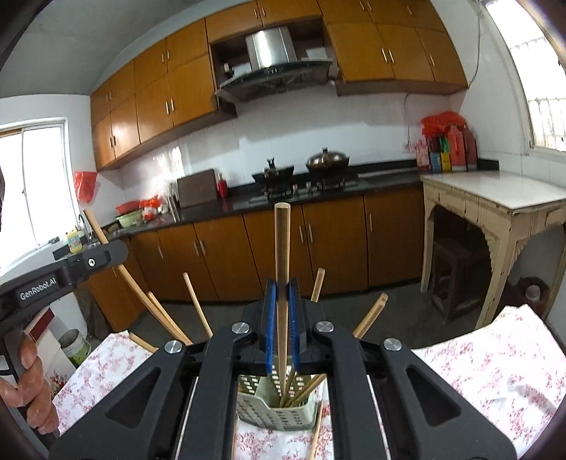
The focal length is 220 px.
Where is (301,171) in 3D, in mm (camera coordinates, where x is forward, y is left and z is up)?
(1753, -157, 485)

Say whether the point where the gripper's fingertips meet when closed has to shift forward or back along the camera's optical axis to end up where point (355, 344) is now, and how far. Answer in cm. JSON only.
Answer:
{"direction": "back", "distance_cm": 6.4}

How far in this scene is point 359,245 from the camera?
1.309 metres

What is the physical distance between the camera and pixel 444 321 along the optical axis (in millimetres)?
925

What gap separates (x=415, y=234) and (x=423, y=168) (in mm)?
671

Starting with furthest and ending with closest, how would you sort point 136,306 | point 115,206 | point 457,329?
1. point 115,206
2. point 136,306
3. point 457,329

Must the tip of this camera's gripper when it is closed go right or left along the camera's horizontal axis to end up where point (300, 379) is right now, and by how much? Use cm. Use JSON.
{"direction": "right", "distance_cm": 2.2}

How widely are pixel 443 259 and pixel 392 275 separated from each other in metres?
0.423

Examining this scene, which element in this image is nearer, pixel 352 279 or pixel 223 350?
pixel 223 350

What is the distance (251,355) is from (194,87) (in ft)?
5.857

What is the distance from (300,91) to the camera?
5.070 feet

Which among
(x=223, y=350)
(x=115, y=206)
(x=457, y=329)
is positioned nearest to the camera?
(x=223, y=350)

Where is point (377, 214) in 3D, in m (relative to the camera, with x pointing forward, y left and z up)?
(1.228, -0.573, 0.092)

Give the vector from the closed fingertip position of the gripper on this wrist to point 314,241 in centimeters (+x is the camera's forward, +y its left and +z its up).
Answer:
(121.3, -19.5, -3.7)

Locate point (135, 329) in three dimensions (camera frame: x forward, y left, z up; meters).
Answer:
(1.385, 1.242, -0.842)

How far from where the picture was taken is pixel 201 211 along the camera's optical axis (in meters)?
1.588

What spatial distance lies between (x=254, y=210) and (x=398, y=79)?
136.8 cm

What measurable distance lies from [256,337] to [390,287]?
5.226 feet

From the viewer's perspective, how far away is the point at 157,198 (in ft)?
6.395

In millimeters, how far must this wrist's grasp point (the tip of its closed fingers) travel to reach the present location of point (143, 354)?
541

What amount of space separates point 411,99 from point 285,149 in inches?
48.68

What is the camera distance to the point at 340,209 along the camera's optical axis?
4.112 feet

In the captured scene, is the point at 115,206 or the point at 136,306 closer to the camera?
the point at 136,306

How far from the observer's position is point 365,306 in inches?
51.44

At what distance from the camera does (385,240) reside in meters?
1.277

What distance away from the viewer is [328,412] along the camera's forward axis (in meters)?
0.252

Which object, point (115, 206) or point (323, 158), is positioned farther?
point (115, 206)
